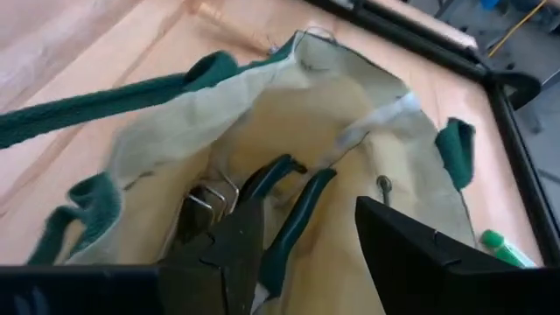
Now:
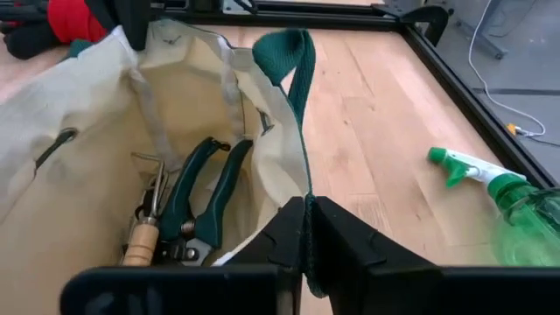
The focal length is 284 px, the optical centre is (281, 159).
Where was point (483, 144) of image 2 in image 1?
[535, 243]
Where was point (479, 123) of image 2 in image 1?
[539, 220]
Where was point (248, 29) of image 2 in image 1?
[341, 22]
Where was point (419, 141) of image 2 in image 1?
[477, 215]
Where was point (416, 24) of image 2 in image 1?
[505, 85]
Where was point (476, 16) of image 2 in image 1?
hidden
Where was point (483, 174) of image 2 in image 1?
hidden
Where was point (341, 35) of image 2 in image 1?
[430, 67]
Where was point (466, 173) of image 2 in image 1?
hidden
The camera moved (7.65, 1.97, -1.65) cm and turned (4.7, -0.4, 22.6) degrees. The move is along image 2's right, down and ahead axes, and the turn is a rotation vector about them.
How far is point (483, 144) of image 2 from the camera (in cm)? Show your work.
Same point in image 1: (535, 243)
Lens distortion: small
Corrected for the turn = (535, 243) rotated by (-4.7, 0.4, -22.6) degrees = (560, 161)
Shift in x = 560 - 483 = 77 px
Pixels from centre = 560 - 281 = 279 px
Depth = (focal length * move right - pixels from centre * move ahead) / shift = (284 * 7.65 - 279 * (-1.65)) / 77 = (2172.6 - (-460.35)) / 77 = 2632.95 / 77 = 34.2 cm
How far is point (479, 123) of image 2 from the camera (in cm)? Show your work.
Same point in image 1: (539, 220)
Lens distortion: small
Corrected for the turn = (539, 220) rotated by (-4.7, 0.4, -22.6) degrees = (552, 138)
Shift in x = 552 - 479 = 73 px
Pixels from centre = 552 - 281 = 271 px
Depth = (focal length * move right - pixels from centre * move ahead) / shift = (284 * 7.65 - 271 * (-1.65)) / 73 = (2172.6 - (-447.15)) / 73 = 2619.75 / 73 = 35.9 cm
